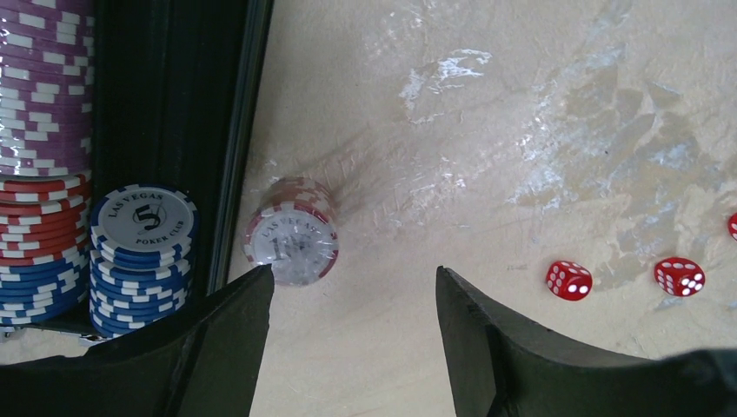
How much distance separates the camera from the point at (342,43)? Around 16.6 centimetres.
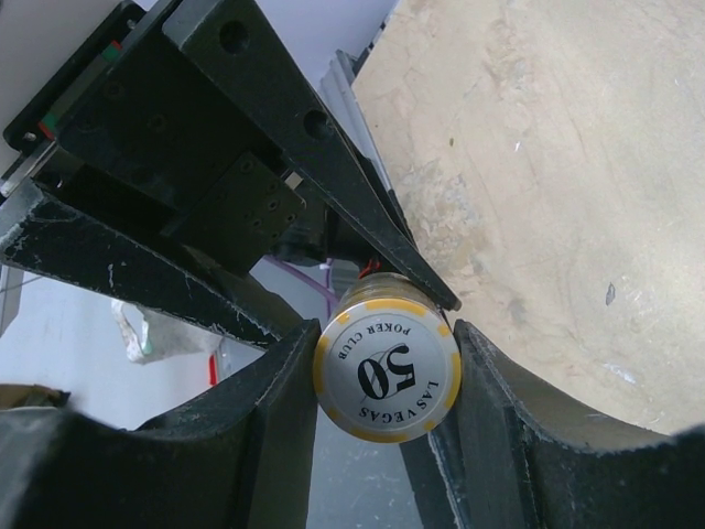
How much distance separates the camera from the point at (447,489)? Around 39.6 centimetres.
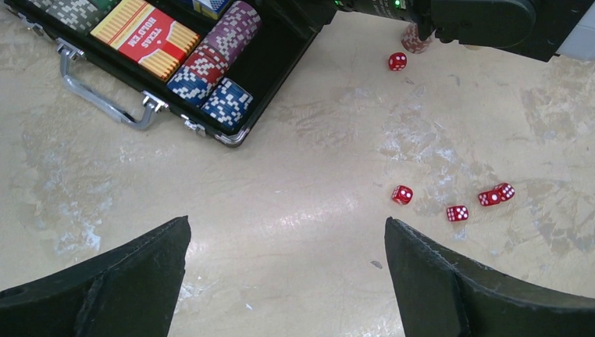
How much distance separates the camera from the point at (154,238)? Around 11.3 centimetres.
